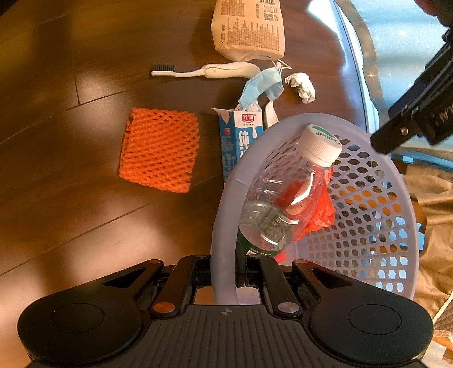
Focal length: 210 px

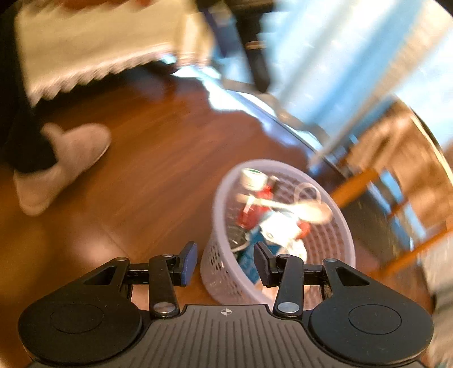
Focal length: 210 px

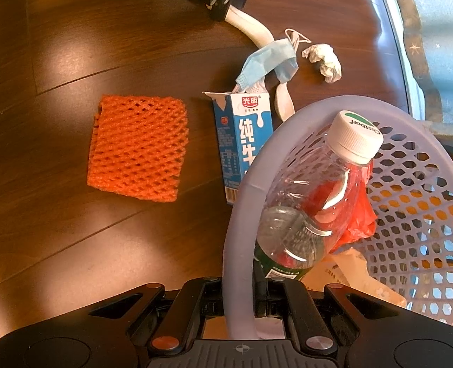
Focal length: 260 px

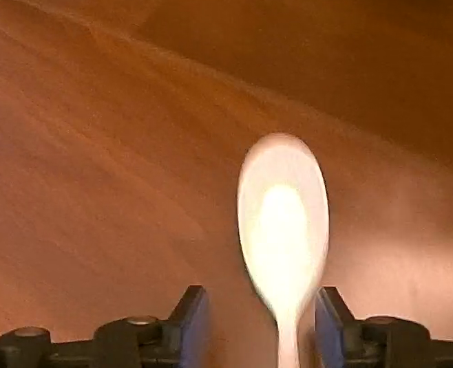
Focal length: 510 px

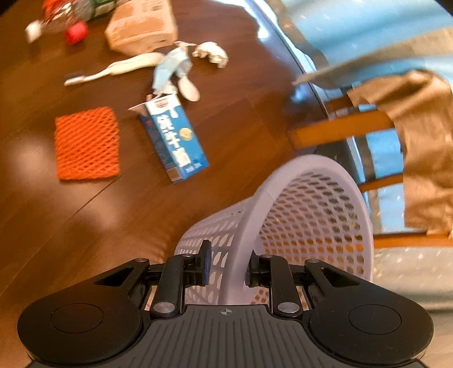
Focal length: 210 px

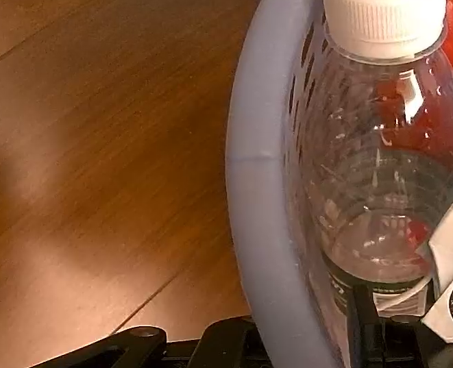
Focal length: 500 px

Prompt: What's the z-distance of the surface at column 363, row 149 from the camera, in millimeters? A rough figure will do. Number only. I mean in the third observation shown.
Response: 105

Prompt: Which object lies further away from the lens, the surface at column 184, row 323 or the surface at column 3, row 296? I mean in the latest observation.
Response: surface at column 184, row 323

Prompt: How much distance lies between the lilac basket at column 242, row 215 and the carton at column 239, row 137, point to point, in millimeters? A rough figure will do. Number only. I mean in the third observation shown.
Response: 157

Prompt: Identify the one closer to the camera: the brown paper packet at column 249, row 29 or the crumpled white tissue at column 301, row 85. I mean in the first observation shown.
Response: brown paper packet

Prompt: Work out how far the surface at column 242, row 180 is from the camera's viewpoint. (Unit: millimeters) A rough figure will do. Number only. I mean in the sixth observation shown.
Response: 106

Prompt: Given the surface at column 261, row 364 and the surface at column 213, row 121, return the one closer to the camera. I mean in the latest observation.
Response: surface at column 261, row 364

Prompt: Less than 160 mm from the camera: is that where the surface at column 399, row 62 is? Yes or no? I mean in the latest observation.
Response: Yes.

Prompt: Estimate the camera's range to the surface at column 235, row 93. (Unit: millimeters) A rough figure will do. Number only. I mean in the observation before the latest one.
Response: 394

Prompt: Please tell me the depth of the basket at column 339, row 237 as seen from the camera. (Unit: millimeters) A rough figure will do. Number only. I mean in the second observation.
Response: 318

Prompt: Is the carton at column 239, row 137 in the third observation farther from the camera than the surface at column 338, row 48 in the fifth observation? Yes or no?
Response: No.

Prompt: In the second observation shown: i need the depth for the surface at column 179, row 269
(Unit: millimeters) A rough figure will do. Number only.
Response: 86

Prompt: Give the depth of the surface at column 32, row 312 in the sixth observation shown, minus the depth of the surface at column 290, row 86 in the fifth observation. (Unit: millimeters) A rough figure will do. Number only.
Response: -311

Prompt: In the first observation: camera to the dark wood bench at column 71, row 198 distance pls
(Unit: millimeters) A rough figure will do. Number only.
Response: 188

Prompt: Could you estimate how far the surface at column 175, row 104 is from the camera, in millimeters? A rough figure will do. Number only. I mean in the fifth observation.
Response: 265

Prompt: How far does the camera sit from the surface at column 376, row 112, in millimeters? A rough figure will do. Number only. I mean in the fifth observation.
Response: 294

